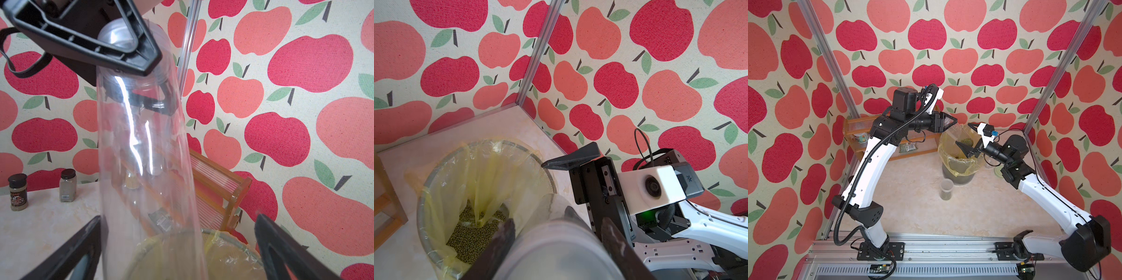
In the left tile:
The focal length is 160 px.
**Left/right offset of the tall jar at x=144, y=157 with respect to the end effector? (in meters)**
Just about 0.020 meters to the left.

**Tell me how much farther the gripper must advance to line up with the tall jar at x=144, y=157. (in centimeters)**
Something like 1.2 centimeters.

